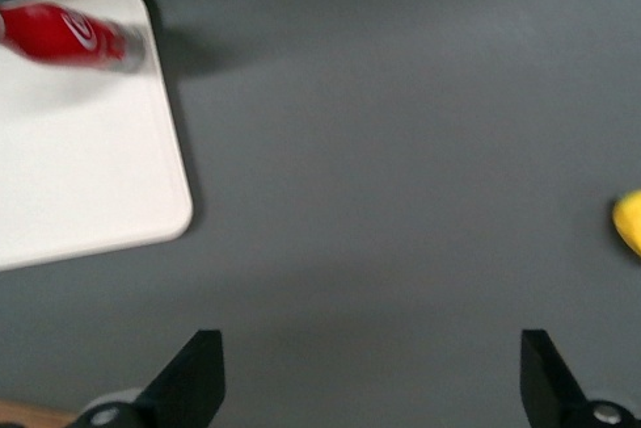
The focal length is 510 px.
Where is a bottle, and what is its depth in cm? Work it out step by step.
Pixel: (53, 34)
Opposite edges: (55, 63), (60, 5)
Size in the image = sqrt((60 - 55)**2 + (63 - 5)**2) = 58 px
Physical size ~ 4.7 cm
Depth = focal length * physical size / size in the image = 510 * 4.7 / 58 = 41.3 cm
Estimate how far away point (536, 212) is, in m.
0.523
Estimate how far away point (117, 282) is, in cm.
54.3
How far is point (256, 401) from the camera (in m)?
0.554
